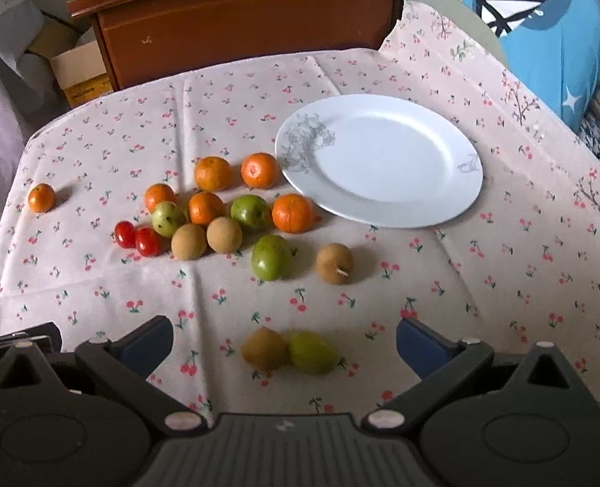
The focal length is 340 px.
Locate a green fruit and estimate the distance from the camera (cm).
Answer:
(312, 352), 19.8 cm

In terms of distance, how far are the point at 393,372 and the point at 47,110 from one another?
71.5 cm

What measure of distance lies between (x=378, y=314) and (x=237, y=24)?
427 mm

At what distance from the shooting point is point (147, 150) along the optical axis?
0.351 metres

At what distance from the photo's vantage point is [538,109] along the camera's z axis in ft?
0.905

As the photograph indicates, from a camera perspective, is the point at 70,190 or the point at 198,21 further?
the point at 198,21

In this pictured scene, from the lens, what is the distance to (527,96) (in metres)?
0.282

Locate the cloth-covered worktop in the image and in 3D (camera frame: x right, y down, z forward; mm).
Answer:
(520, 251), at (196, 8, 261)

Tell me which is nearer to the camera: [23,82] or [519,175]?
[519,175]

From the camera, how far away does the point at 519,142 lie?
31.2 cm

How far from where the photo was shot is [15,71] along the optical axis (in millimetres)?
395

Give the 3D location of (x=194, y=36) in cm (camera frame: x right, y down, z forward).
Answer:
(-14.7, -29.5, 41.0)

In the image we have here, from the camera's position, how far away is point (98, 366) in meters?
0.070

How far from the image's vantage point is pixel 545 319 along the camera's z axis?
0.721 feet

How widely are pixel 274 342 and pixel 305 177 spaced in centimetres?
15.5

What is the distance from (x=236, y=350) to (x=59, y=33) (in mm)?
814

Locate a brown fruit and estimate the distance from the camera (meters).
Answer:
(263, 349), 0.198 meters

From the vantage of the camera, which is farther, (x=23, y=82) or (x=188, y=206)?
(x=23, y=82)

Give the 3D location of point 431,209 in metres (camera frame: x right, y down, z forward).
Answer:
(0.112, -0.029, 0.278)

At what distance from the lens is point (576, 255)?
0.254 metres

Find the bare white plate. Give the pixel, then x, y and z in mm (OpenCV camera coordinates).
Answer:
(381, 158), at (81, -84, 329)
